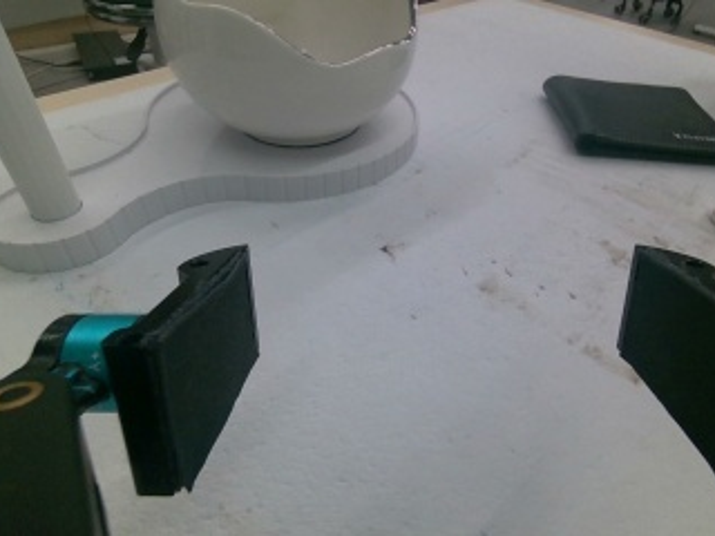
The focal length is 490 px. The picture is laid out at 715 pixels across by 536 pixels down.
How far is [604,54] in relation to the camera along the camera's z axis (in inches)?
18.44

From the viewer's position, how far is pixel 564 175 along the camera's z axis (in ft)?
0.96

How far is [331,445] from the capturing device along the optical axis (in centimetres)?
16.0

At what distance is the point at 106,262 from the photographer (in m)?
0.22

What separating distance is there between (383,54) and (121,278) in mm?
158

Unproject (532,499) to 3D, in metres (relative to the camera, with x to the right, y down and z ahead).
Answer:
(0.055, 0.072, 0.146)

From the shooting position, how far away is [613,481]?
15.0cm

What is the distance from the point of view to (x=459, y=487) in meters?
0.15

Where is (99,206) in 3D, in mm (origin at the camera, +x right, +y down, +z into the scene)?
(-119, -28, 234)

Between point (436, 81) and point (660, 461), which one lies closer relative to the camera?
point (660, 461)

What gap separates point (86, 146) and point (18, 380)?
0.859 ft

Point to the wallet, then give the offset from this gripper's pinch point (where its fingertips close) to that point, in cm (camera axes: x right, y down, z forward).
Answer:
(642, 119), offset (18.0, -11.1, 21.0)

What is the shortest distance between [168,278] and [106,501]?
96 mm

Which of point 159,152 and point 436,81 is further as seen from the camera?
point 436,81

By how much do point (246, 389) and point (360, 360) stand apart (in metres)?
0.04

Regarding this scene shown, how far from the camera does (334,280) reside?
8.59 inches

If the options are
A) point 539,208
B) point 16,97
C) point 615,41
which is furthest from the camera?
point 615,41

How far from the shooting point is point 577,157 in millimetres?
310
